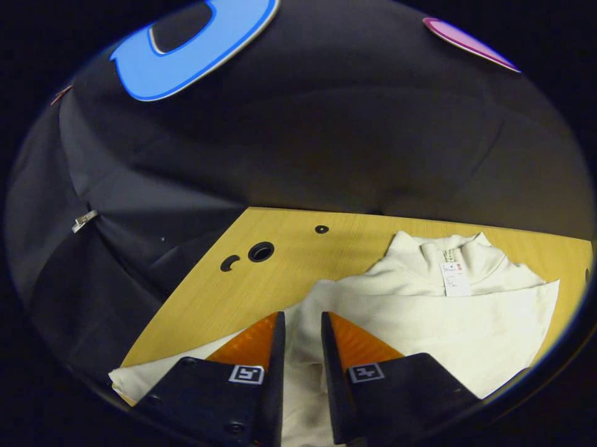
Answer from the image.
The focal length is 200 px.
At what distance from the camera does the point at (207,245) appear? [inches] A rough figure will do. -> roughly 20 inches
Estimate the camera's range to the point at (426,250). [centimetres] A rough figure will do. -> roughly 25 centimetres
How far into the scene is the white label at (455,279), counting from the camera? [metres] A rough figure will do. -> roughly 0.20 metres
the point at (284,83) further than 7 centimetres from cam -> yep
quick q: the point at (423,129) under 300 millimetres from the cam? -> yep
